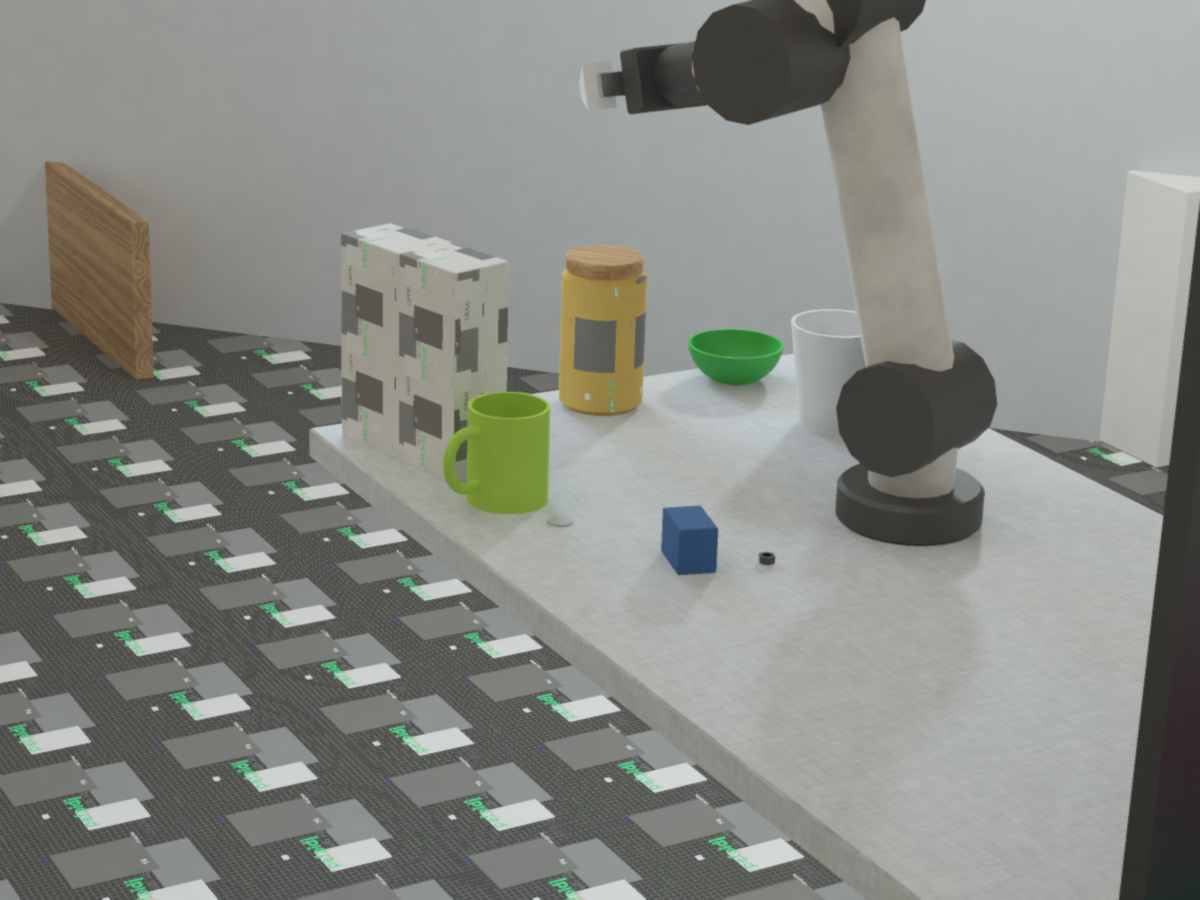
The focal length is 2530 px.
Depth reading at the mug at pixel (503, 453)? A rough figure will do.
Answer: approx. 7 ft
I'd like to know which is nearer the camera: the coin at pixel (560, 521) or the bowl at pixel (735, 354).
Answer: the coin
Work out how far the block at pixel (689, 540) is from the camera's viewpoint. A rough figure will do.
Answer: approx. 7 ft
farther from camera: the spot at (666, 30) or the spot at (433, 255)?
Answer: the spot at (666, 30)
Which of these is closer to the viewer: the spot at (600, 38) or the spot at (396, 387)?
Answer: the spot at (396, 387)
